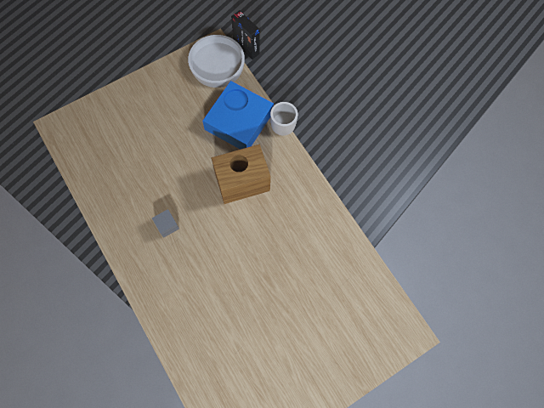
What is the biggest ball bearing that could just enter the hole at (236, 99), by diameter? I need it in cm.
4.3 centimeters
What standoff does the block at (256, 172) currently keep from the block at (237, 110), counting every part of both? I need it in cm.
2.1 centimeters
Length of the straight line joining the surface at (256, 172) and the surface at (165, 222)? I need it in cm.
17.1 centimeters
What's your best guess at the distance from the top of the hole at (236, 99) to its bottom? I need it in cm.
0.5 centimeters
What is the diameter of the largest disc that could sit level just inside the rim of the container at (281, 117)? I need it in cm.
4.0 centimeters
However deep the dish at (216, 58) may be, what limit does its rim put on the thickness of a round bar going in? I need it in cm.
9.6 centimeters
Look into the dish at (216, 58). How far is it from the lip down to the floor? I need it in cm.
1.6 centimeters
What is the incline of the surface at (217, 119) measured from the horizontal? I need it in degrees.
0°
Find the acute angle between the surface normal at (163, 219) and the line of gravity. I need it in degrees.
0°
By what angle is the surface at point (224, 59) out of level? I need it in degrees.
0°
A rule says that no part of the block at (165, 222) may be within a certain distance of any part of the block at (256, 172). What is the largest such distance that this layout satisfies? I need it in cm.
8.7 centimeters
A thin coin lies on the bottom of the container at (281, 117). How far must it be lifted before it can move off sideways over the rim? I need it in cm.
3.2 centimeters
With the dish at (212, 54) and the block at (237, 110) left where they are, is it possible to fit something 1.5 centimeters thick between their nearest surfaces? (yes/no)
No
